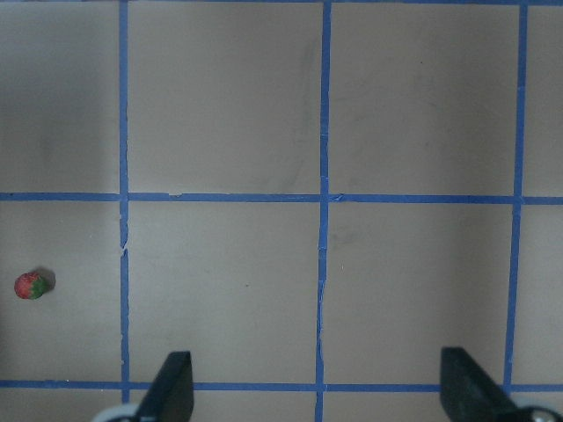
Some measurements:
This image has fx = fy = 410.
Can you tell how far the spot at pixel <98, 91> is from the camera? Answer in a sentence.
The camera is 49.0 centimetres from the spot at pixel <98, 91>.
Where along the depth axis is the spot at pixel <398, 27>, counting from the camera? Tell me briefly.
Depth: 48.7 centimetres.
Tell me the distance between the spot at pixel <69, 341> and the spot at pixel <398, 27>. Answer in a sentence.
I get 55.7 centimetres.
The spot at pixel <136, 231> — depth? Tell me briefly.
Approximately 50.1 centimetres.
Quick check: how far is the spot at pixel <469, 83> from the spot at pixel <473, 298>? Answer in a sentence.
I get 26.3 centimetres.
how far the spot at pixel <98, 91> from the spot at pixel <136, 231>
Tell me briefly.
Roughly 17.4 centimetres in a straight line.
What depth does the camera see the spot at pixel <473, 298> at? Tell me briefly.
50.7 centimetres.
How far is the spot at pixel <160, 47> from where the picture was taken? Tell me briefly.
Maybe 48.7 centimetres.
